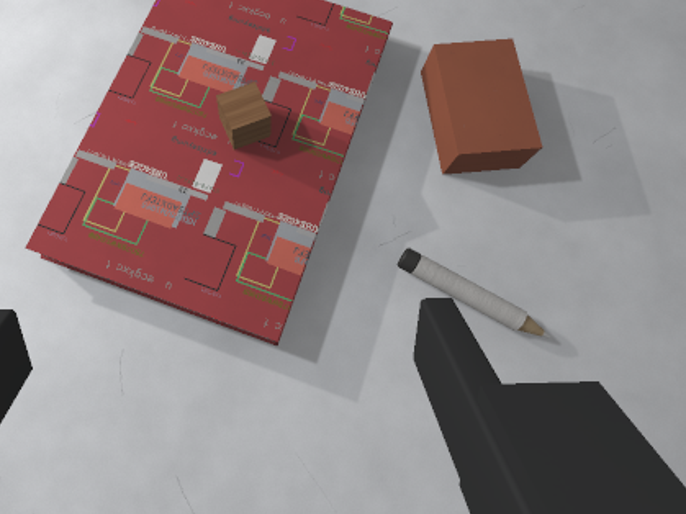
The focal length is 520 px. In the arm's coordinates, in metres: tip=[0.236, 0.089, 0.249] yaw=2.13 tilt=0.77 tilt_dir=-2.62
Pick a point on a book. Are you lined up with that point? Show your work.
Book: pixel (182, 166)
Where the gripper would land if lowered vertically: (246, 379)
Error right in the image ≈ -0.038 m
Error up in the image ≈ 0.130 m
Image right, in the arm's axes = (cos(yaw), sin(yaw)) = (cos(2.13), sin(2.13)) = (-0.531, 0.848)
Image up, in the arm's axes = (-sin(yaw), cos(yaw)) = (-0.848, -0.531)
Move = error right * image right + error up * image up = -0.038 * (-0.531, 0.848) + 0.130 * (-0.848, -0.531) = (-0.090, -0.101) m
Target = tip + move = (0.236, 0.089) + (-0.090, -0.101) = (0.146, -0.012) m
Distance to move = sqrt((-0.090)^2 + (-0.101)^2) = 0.135 m
Lined up (within 0.02 m)? 0.135 >= 0.02, so no
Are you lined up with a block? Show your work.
Block: pixel (244, 115)
Where the gripper would land if lowered vertically: (246, 379)
Error right in the image ≈ 0.002 m
Error up in the image ≈ 0.150 m
Image right, in the arm's axes = (cos(yaw), sin(yaw)) = (cos(2.13), sin(2.13)) = (-0.531, 0.848)
Image up, in the arm's axes = (-sin(yaw), cos(yaw)) = (-0.848, -0.531)
Move = error right * image right + error up * image up = 0.002 * (-0.531, 0.848) + 0.150 * (-0.848, -0.531) = (-0.128, -0.078) m
Target = tip + move = (0.236, 0.089) + (-0.128, -0.078) = (0.108, 0.011) m
Distance to move = sqrt((-0.128)^2 + (-0.078)^2) = 0.150 m
Lined up (within 0.02 m)? 0.150 >= 0.02, so no
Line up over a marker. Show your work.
Marker: pixel (469, 293)
Where the gripper would land if lowered vertically: (246, 379)
Error right in the image ≈ 0.135 m
Error up in the image ≈ 0.046 m
Image right, in the arm's axes = (cos(yaw), sin(yaw)) = (cos(2.13), sin(2.13)) = (-0.531, 0.848)
Image up, in the arm's axes = (-sin(yaw), cos(yaw)) = (-0.848, -0.531)
Move = error right * image right + error up * image up = 0.135 * (-0.531, 0.848) + 0.046 * (-0.848, -0.531) = (-0.111, 0.090) m
Target = tip + move = (0.236, 0.089) + (-0.111, 0.090) = (0.125, 0.179) m
Distance to move = sqrt((-0.111)^2 + 0.090^2) = 0.143 m
Lined up already (within 0.02 m)? 0.143 >= 0.02, so no
